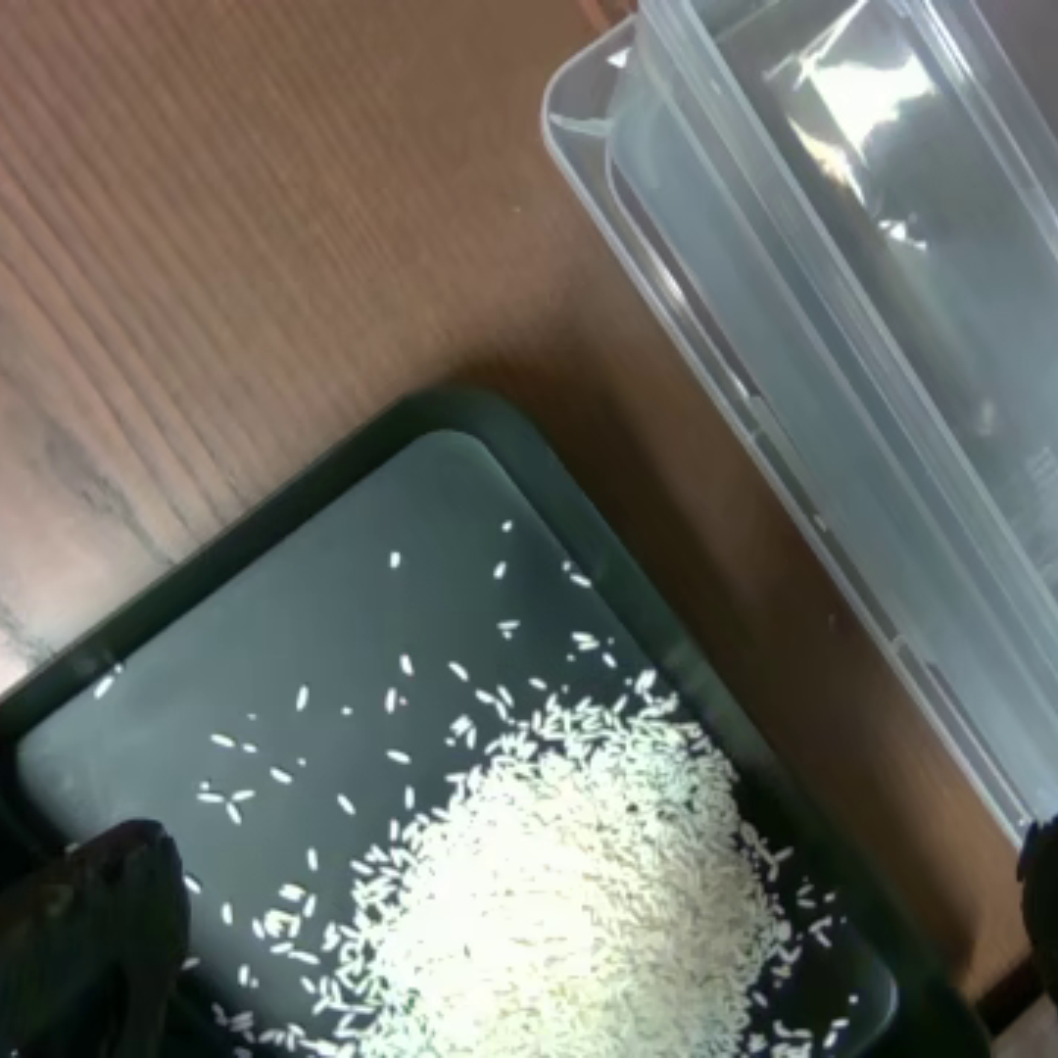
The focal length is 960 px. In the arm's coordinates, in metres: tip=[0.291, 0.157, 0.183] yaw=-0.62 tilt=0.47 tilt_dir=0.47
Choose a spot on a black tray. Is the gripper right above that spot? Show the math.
Black tray: at (445, 489)
Spot straight below the gripper: (445, 621)
Offset right in the picture: about -0.001 m
Offset up in the picture: about 0.039 m
Picture right, in the arm's axes = (cos(yaw), sin(yaw)) = (cos(-0.62), sin(-0.62)) = (0.814, -0.581)
Picture up, in the arm's axes = (-sin(yaw), cos(yaw)) = (0.581, 0.814)
Move = offset right * picture right + offset up * picture up = -0.001 * (0.814, -0.581) + 0.039 * (0.581, 0.814) = (0.022, 0.032) m
Goal = tip + move = (0.291, 0.157) + (0.022, 0.032) = (0.313, 0.189) m
Distance to move = sqrt(0.022^2 + 0.032^2) = 0.039 m
Lined up (within 0.02 m)? 0.039 >= 0.02, so no
